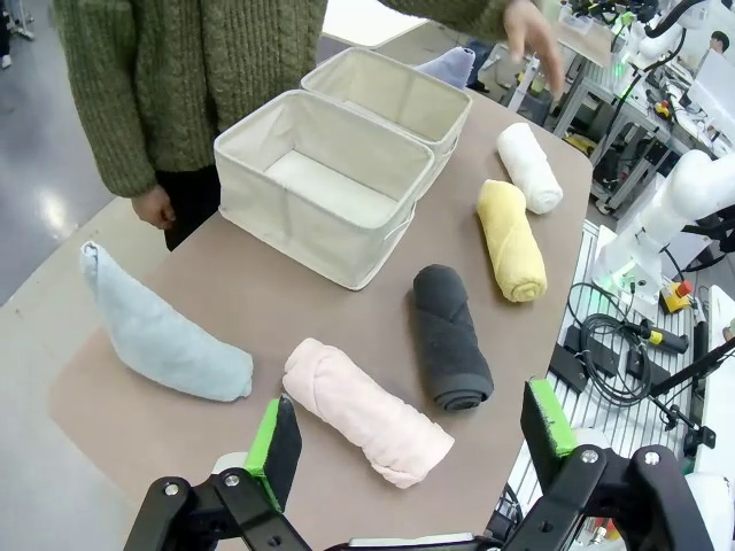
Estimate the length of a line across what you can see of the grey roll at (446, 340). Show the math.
Real size ≈ 20.8 cm
Endpoints: (428, 266), (464, 409)
Size in pixels = √((464 - 428)² + (409 - 266)²) = 147 px
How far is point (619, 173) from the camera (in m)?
2.465
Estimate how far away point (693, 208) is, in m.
0.675
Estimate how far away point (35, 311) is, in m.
1.309
